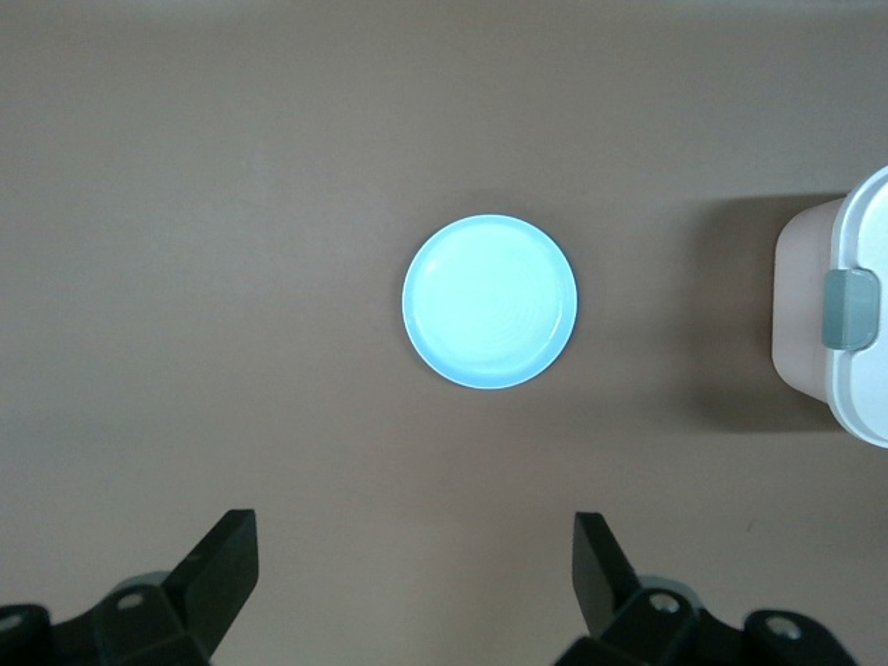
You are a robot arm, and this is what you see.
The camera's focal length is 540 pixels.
Can the hand, opened 9 cm, get around the blue plate?

No.

How far back from the lens is the blue plate?

Around 58.4 cm.

